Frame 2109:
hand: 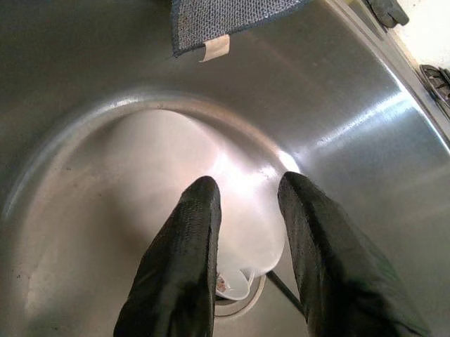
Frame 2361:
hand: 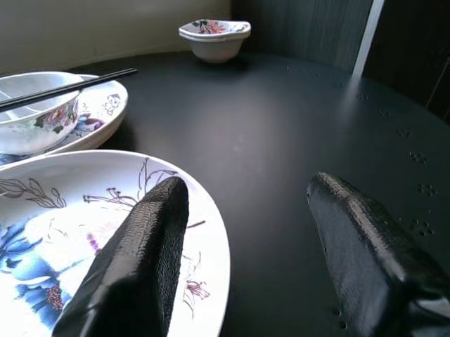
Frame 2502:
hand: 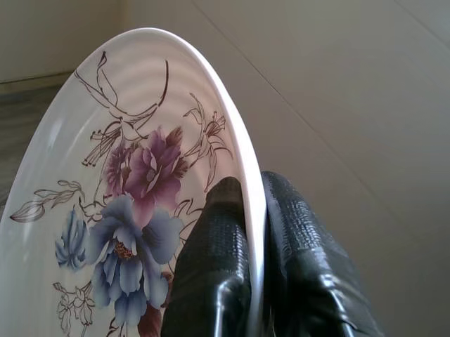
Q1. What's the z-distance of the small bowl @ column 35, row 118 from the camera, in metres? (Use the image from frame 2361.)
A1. 0.24

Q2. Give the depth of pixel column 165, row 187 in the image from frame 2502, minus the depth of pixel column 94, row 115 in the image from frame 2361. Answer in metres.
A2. -0.18

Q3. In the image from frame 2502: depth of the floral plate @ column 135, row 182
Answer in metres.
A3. 0.15

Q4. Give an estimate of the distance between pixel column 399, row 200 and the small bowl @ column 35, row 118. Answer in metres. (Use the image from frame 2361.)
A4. 0.31

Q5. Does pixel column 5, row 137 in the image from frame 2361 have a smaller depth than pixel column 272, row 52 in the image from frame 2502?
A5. yes

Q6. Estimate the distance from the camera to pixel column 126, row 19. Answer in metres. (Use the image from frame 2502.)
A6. 0.90

